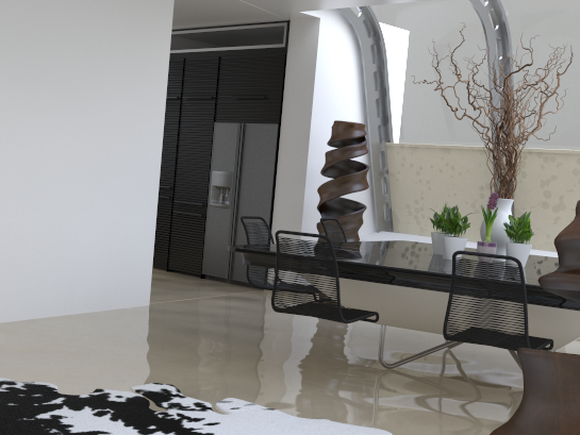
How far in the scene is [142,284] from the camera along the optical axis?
8121 mm

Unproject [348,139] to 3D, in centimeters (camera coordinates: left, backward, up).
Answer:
(-58, -947, 77)

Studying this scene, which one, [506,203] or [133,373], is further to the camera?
[506,203]

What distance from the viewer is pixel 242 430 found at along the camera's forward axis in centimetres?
436

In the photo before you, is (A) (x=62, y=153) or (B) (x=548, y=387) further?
(A) (x=62, y=153)

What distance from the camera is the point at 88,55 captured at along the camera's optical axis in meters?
7.24

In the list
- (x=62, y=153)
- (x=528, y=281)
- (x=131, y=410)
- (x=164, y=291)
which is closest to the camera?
(x=131, y=410)

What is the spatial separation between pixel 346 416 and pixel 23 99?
3.39 m

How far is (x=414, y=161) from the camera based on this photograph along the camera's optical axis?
34.1 ft

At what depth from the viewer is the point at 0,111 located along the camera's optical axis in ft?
21.2

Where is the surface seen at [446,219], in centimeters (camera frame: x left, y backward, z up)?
(-103, -632, -2)

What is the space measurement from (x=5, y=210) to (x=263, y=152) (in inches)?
160

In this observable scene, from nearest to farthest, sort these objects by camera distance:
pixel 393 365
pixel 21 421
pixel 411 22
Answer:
1. pixel 21 421
2. pixel 393 365
3. pixel 411 22

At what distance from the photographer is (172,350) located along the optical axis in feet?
20.5

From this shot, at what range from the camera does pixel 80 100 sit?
7.20m

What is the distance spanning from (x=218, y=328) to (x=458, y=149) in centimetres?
385

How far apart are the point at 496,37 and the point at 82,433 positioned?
656 centimetres

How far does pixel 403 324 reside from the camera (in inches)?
237

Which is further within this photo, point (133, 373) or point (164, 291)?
point (164, 291)

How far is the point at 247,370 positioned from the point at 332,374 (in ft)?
1.79

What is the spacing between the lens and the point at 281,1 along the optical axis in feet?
29.7

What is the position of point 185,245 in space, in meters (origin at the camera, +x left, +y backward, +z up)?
(1.23, -11.03, -0.33)

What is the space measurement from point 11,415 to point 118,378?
1076 mm
